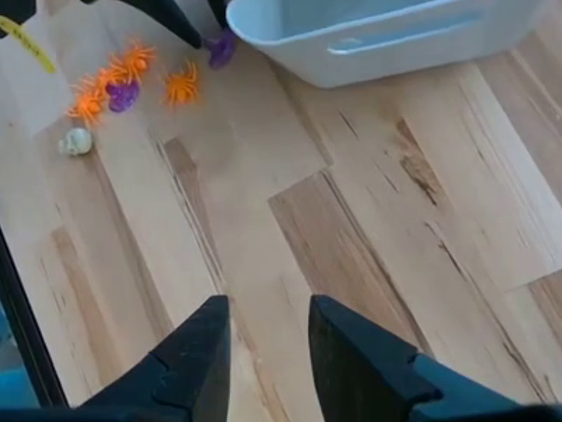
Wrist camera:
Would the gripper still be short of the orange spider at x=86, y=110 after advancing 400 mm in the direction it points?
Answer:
no
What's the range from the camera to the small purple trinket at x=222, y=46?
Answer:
280 mm
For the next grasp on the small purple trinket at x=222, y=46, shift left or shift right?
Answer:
left
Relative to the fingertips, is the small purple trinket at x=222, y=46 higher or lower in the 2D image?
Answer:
higher
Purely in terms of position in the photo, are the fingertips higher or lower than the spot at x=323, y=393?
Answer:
higher
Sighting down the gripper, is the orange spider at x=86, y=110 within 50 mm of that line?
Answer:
no
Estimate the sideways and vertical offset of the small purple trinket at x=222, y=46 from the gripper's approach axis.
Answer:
left: 17 mm, then up: 67 mm
